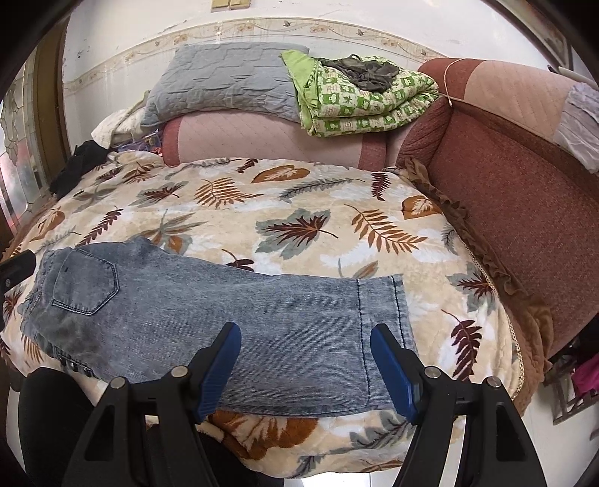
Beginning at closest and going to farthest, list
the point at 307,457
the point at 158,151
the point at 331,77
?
the point at 307,457, the point at 331,77, the point at 158,151

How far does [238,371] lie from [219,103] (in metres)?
0.75

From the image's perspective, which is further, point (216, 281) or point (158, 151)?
point (158, 151)

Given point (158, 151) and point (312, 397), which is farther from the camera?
point (158, 151)

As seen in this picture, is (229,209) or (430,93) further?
(430,93)

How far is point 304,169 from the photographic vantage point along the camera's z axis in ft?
2.10

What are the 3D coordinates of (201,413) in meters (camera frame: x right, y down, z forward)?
(-0.035, 0.051, 0.061)

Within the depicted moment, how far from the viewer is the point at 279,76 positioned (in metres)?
0.53

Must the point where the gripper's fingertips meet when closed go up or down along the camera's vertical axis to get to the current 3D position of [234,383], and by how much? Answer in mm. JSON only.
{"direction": "down", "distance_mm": 83}

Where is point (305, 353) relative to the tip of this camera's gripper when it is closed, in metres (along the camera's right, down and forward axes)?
(0.001, 0.060, 0.108)

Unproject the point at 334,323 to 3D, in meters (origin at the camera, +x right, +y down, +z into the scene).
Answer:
(0.036, 0.068, 0.260)

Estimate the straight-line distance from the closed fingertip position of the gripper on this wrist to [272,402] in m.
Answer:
0.12

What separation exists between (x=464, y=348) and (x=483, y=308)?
9.6cm

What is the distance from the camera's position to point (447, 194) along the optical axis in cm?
59.5

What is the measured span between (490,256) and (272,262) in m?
0.48

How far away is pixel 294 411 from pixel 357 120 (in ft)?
2.30

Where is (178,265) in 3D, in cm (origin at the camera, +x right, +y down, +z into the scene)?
(-18.5, 0.2, 30.4)

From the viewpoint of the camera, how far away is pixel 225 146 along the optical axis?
655 mm

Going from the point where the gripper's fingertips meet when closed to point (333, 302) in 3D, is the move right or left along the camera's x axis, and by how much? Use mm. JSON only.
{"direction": "right", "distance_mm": 35}

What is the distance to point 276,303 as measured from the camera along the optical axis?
270 millimetres

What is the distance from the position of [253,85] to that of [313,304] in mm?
670

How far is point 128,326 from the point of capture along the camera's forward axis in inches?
8.73

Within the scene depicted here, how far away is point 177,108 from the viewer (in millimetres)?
563

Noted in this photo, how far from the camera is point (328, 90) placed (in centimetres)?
49.2

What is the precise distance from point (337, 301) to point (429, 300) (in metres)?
0.16

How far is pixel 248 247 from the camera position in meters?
0.37

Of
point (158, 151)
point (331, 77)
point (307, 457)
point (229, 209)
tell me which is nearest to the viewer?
point (307, 457)
